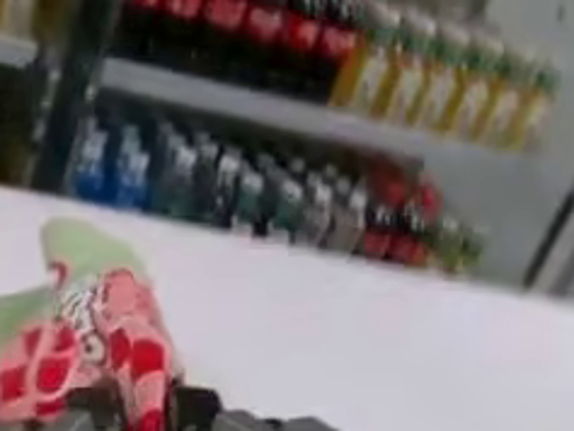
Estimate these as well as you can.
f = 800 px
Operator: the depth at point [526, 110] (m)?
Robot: ~1.627 m
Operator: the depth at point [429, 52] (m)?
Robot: ~1.497 m
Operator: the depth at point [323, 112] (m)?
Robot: ~1.422 m
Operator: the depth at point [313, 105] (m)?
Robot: ~1.453 m
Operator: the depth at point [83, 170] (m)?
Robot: ~1.296 m
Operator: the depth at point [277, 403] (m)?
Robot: ~0.444 m
